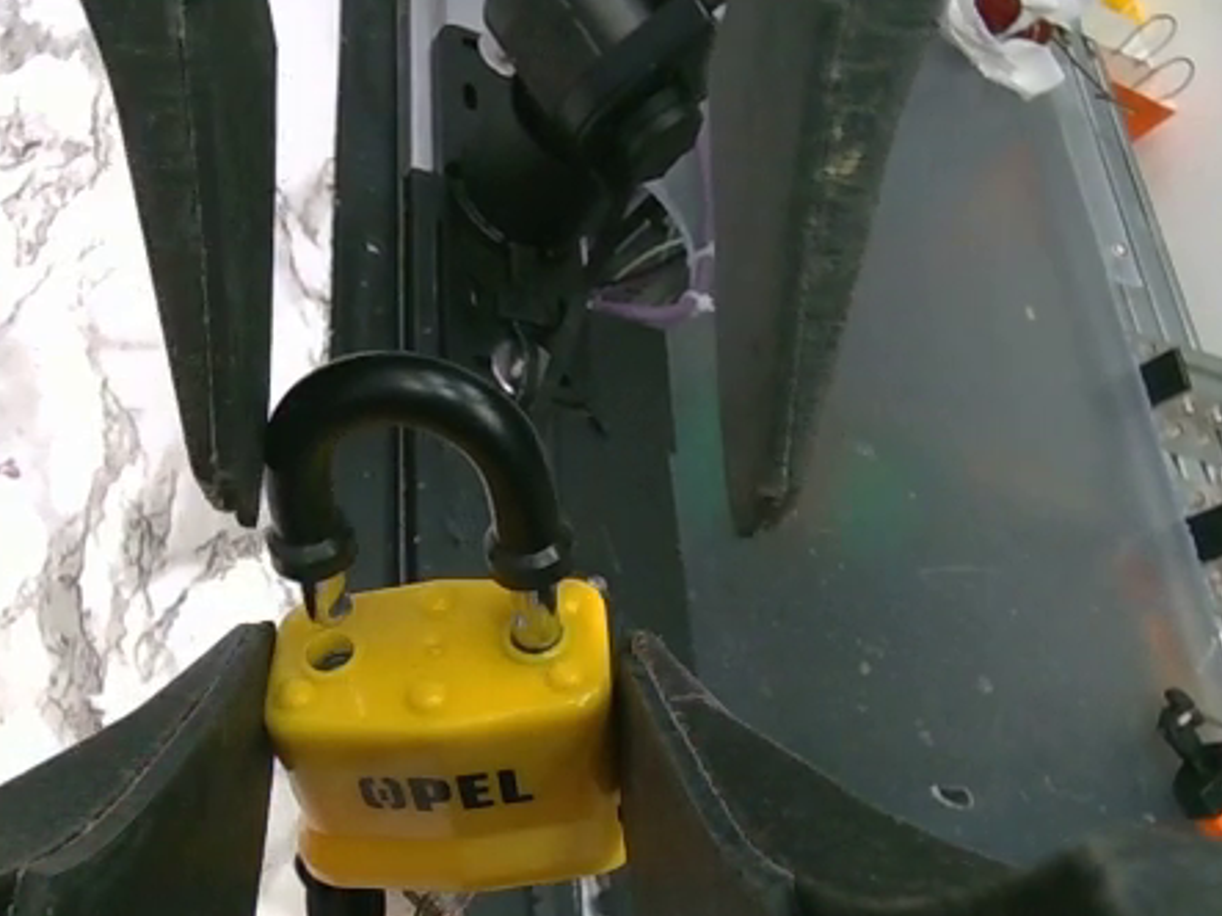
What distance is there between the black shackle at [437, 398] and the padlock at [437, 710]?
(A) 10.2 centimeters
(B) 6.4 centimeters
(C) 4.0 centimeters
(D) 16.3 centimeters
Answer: C
